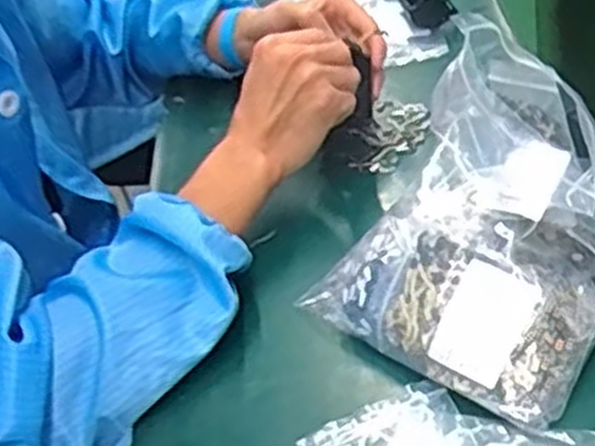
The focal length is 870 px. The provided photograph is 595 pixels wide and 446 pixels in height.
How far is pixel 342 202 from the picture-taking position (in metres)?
0.728

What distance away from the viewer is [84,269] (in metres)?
0.627

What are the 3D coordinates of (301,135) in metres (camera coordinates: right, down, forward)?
(0.007, -0.067, 0.688)

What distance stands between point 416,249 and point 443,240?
0.069ft

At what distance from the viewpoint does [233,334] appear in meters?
0.646

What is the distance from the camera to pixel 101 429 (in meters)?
0.594

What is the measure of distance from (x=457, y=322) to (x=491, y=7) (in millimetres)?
486

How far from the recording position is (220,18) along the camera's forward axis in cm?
83.9

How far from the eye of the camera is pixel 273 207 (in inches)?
28.87

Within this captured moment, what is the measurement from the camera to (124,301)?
610 mm

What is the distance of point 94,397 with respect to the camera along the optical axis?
58.8 cm

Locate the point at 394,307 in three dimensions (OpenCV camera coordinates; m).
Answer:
(0.065, 0.055, 0.565)

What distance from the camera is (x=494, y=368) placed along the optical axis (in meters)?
0.521

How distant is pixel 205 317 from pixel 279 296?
0.240ft

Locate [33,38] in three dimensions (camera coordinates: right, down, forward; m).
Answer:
(-0.251, -0.183, 0.944)

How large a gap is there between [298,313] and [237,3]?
0.350m
